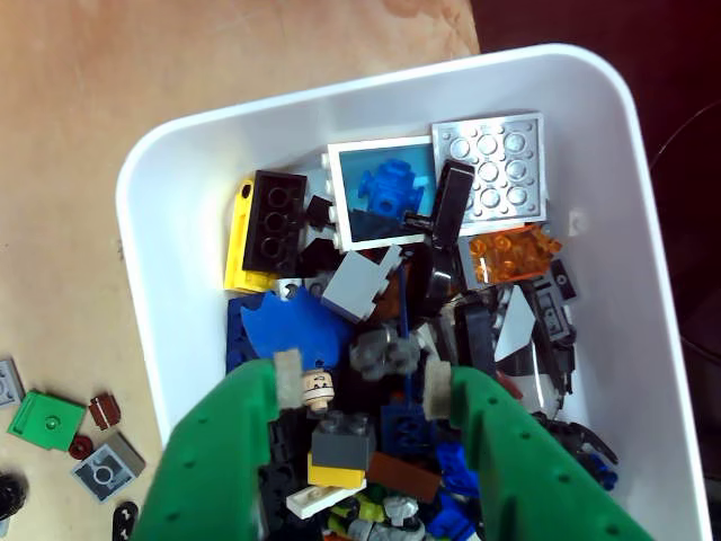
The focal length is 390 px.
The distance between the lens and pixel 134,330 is 141 mm.
